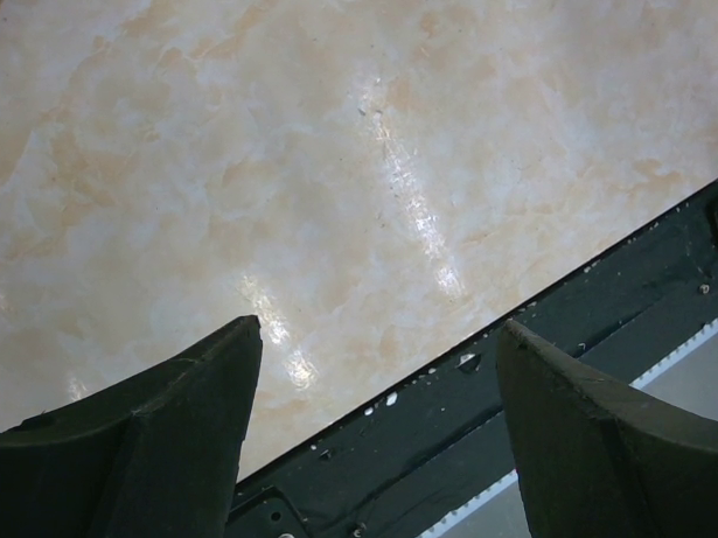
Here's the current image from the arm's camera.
Is point <308, 426> in excess of 470 mm from the lens? No.
i need the depth for point <360, 297>
(in mm) Roughly 340 mm.
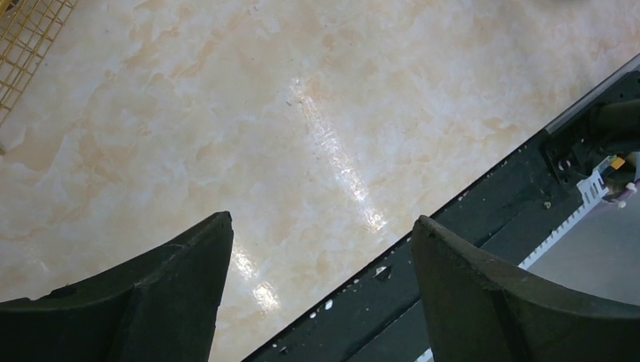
Is point <531, 310> in excess of 100 mm from the lens? No.
i need the depth for point <4, 124>
(in mm) Roughly 277 mm.
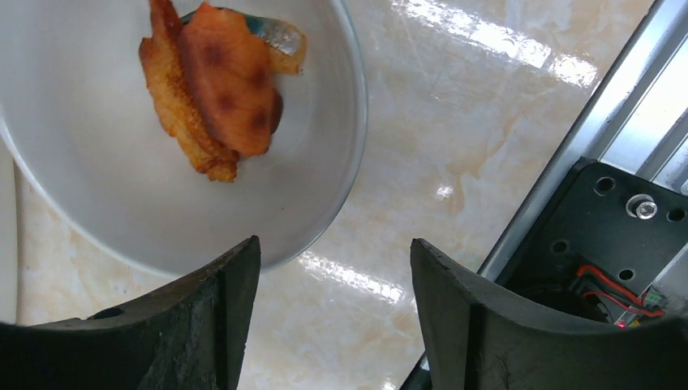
Is point <663, 36> in excess of 100 mm from the lens? Yes.
i need the depth for point <443, 185>
(in mm) Roughly 203 mm.
